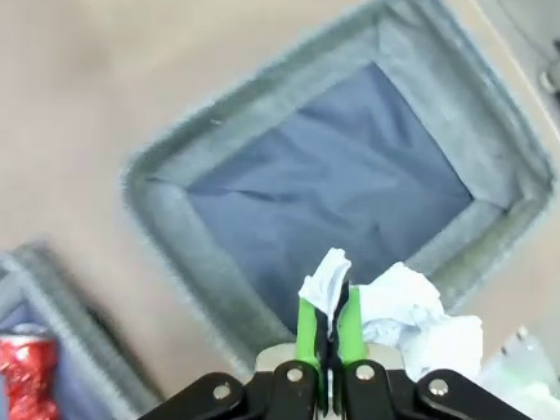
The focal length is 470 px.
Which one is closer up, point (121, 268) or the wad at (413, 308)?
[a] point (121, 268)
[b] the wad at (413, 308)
b
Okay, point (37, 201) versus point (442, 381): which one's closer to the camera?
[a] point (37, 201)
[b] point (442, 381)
b
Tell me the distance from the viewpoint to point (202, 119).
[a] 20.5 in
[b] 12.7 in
b
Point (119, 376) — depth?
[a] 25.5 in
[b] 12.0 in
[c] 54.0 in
b
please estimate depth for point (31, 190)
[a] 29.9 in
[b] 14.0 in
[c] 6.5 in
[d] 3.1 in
b
